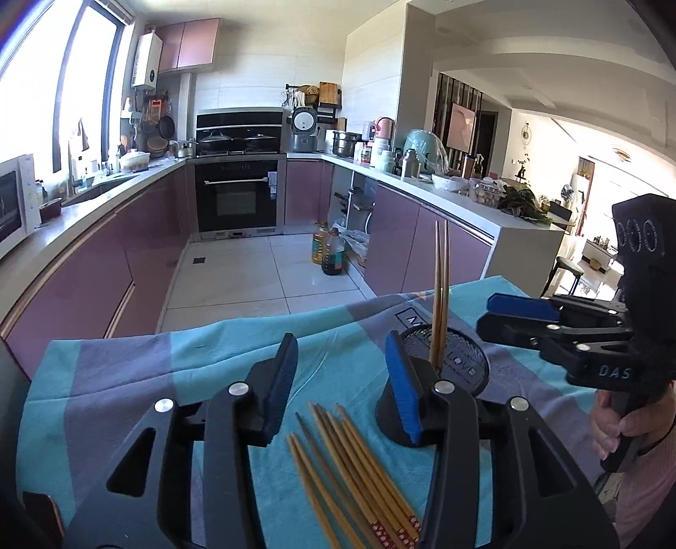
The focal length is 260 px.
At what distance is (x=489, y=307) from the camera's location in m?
0.168

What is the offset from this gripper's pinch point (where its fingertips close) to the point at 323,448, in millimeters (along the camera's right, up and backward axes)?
(-16, -128, -71)

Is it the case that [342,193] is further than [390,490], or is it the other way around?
[342,193]

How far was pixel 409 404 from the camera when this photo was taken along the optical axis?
0.077 m

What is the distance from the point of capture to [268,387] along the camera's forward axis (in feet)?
0.259

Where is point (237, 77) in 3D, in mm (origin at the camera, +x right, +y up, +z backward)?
(-1065, 2022, -1950)

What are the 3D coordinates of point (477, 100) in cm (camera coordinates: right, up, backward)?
(215.7, 272.3, -300.2)

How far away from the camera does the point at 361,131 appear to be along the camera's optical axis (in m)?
2.120

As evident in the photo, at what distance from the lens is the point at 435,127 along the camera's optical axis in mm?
3038

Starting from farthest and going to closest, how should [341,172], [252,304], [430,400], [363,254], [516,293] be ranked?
[341,172] → [363,254] → [252,304] → [516,293] → [430,400]

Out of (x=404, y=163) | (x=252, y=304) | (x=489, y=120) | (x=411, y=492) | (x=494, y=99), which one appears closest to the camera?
(x=411, y=492)

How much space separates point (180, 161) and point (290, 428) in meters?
2.146

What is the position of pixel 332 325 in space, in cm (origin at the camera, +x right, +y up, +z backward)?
(-1.1, -7.0, -34.9)

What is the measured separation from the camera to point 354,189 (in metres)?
1.737

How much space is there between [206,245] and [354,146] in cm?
157.4

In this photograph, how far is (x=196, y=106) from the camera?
1.958m

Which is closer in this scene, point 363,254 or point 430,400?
point 430,400

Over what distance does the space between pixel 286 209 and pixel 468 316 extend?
86.72 inches

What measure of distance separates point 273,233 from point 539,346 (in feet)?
8.130

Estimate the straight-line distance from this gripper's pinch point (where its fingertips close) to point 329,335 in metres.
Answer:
0.207

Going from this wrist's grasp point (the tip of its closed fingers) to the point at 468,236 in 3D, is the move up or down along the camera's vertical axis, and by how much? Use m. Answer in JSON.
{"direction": "up", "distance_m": 0.161}

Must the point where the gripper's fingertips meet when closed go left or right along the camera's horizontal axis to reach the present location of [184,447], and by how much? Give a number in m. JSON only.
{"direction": "left", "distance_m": 0.048}

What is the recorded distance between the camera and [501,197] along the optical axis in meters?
0.909

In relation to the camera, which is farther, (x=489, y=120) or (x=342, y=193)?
(x=489, y=120)

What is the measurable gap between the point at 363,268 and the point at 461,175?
862 mm

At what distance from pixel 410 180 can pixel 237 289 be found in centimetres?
126.5

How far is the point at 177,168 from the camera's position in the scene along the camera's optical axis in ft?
5.453
